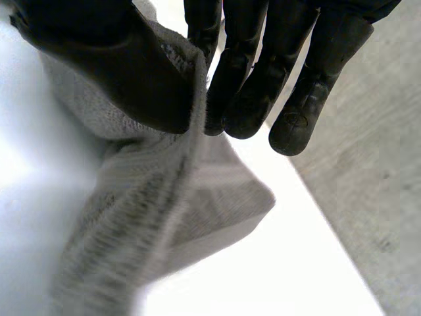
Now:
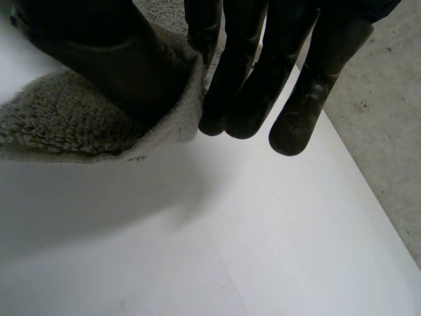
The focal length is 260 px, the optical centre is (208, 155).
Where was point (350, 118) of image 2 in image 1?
[371, 256]
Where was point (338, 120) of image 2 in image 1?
[358, 256]
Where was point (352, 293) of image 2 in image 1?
out of view
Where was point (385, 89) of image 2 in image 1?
[408, 229]
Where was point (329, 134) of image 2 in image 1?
[348, 278]
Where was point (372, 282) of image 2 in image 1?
out of view
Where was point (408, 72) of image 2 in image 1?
out of view
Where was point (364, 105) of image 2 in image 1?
[387, 244]
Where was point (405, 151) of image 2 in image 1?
out of view
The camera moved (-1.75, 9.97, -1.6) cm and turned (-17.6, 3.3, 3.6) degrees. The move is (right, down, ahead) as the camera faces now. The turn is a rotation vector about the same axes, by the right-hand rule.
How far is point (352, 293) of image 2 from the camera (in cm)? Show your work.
Same point in image 1: out of view, so can't triangulate
Estimated depth ≈ 27.3 cm
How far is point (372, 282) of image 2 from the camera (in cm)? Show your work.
Same point in image 1: out of view, so can't triangulate
Estimated depth ≈ 32.7 cm
